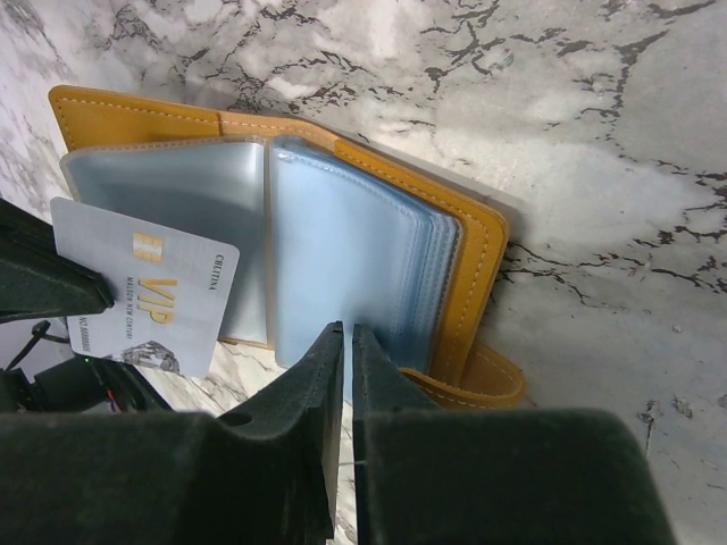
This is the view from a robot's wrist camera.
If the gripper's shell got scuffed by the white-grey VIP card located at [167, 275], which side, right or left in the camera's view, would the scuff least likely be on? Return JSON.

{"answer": "right"}

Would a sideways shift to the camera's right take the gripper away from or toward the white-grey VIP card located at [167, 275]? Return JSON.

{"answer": "away from"}

